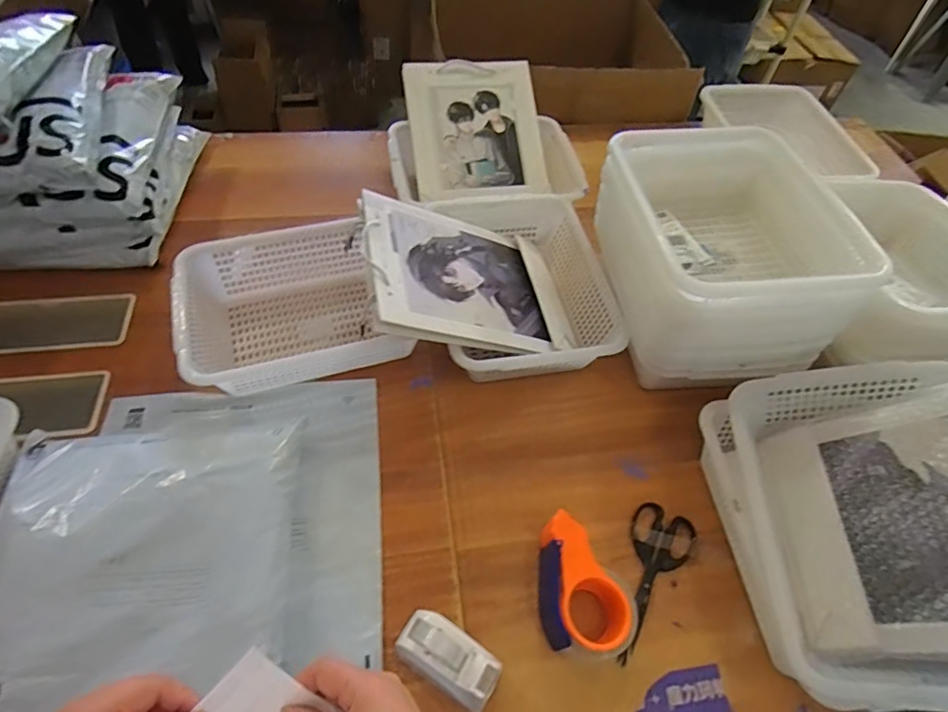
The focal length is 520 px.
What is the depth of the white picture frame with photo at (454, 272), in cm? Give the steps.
Opposite edges: (364, 258), (569, 322)
Real size across the view ≈ 33.0 cm
Size in pixels = √((569 - 364)² + (322 - 258)²) = 215 px
Distance = focal length · real size / size in pixels = 520 · 33.0 / 215 = 79.8 cm
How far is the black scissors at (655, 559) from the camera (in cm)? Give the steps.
Opposite edges: (689, 520), (618, 663)
Real size across the view ≈ 20.0 cm
Size in pixels = √((689 - 618)² + (663 - 520)²) = 160 px
Distance = focal length · real size / size in pixels = 520 · 20.0 / 160 = 65.0 cm
